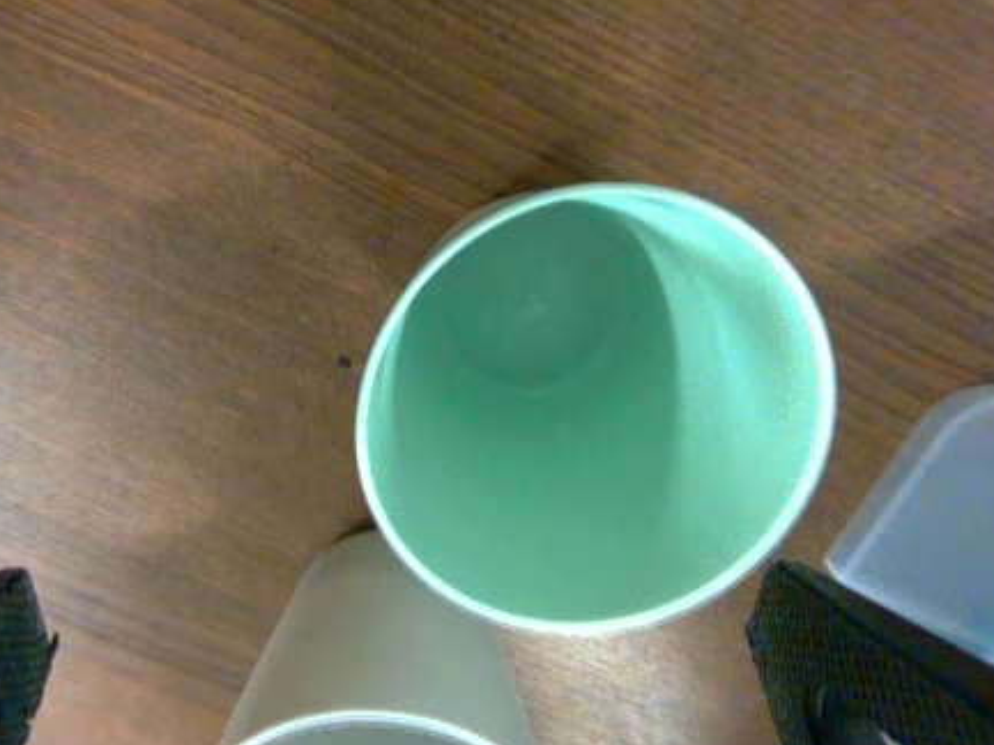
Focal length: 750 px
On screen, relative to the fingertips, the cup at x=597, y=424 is higher.
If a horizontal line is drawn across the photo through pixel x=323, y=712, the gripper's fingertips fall above it.
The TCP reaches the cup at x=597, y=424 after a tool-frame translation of 0.047 meters right, 0.026 meters down and 0.085 meters forward.
